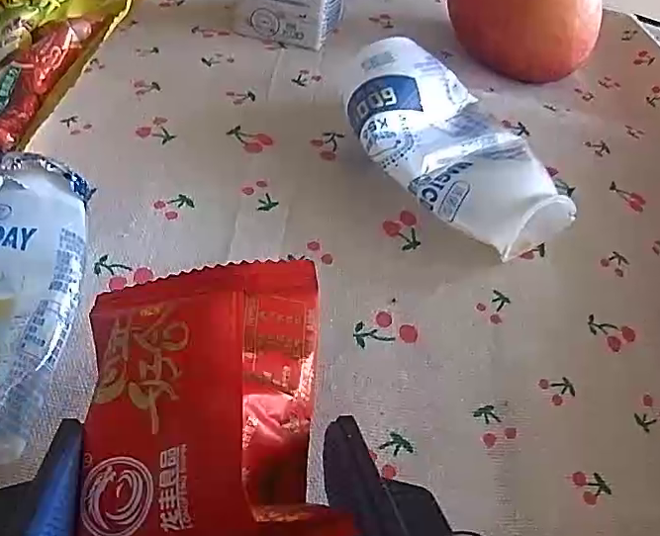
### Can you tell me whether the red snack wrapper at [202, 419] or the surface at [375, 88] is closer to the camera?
Going with the red snack wrapper at [202, 419].

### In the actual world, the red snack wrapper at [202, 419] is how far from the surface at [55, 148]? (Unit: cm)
They're about 14.8 cm apart.

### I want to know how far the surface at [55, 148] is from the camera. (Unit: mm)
The depth is 205 mm.

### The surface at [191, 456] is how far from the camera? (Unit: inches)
Its depth is about 3.8 in.

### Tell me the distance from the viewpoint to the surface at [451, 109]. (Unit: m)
Roughly 0.219 m.

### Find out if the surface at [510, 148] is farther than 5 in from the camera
Yes

